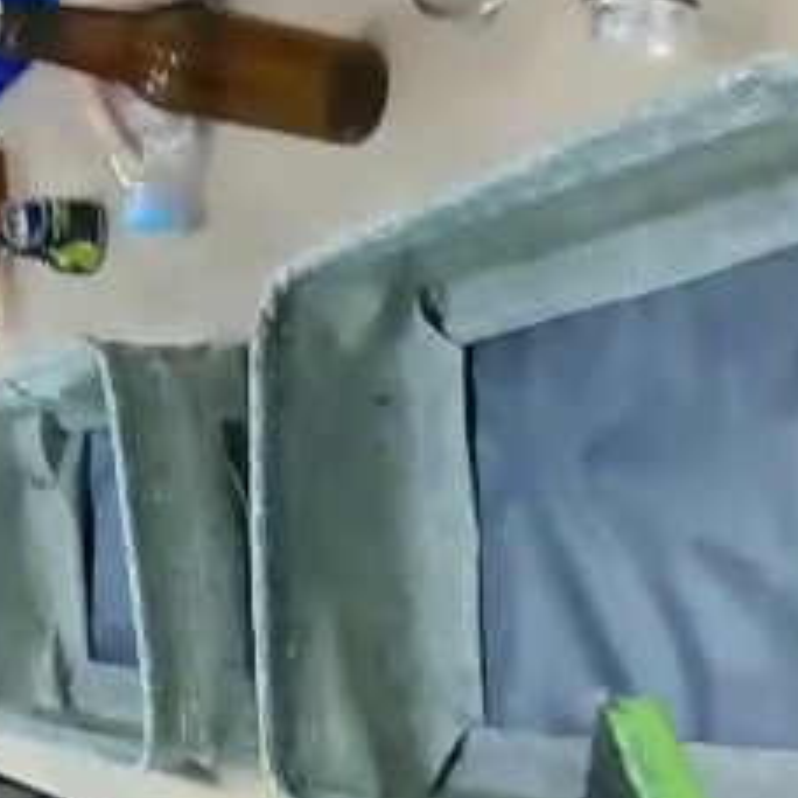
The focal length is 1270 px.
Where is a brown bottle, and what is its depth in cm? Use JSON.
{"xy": [222, 68], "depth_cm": 55.6}
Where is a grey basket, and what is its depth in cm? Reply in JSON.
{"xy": [743, 176], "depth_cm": 37.3}
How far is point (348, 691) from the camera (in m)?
0.508
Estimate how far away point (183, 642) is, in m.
0.592
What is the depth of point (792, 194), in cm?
37.5
